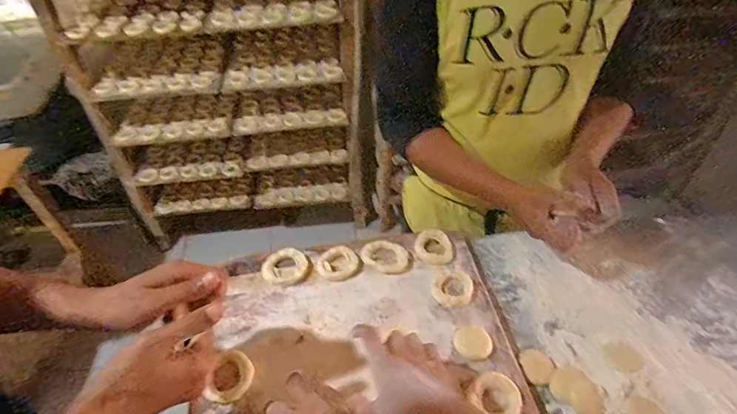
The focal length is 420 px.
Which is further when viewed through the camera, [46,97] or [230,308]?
[46,97]

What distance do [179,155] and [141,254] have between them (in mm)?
488

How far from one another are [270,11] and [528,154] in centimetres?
96.0

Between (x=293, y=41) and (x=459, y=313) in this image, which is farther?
(x=293, y=41)

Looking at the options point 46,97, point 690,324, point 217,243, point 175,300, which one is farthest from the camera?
point 217,243

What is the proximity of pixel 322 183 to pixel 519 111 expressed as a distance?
1.255m

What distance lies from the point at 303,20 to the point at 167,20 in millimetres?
422

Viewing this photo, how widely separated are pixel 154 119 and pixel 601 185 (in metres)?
1.547

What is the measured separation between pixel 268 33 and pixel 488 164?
1119mm

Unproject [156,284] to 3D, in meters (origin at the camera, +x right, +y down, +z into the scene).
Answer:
(-0.213, 0.078, 0.418)

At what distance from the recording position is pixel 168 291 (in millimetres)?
413

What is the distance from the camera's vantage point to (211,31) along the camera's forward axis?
1227mm

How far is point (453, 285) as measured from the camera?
63.6 centimetres

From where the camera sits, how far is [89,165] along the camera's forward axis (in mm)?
1632

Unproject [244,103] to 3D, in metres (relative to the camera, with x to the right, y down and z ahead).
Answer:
(-0.477, -0.397, 1.603)

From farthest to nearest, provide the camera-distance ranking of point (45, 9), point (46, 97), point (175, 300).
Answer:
point (46, 97) → point (45, 9) → point (175, 300)

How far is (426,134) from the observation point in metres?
0.798

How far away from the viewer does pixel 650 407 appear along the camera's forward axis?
1.698 ft

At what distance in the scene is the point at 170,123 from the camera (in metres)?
1.515

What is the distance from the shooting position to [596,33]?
2.031ft

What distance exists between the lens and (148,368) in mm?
389

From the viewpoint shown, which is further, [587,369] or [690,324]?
[690,324]

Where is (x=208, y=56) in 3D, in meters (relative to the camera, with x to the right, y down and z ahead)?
(-0.607, -0.571, 1.579)
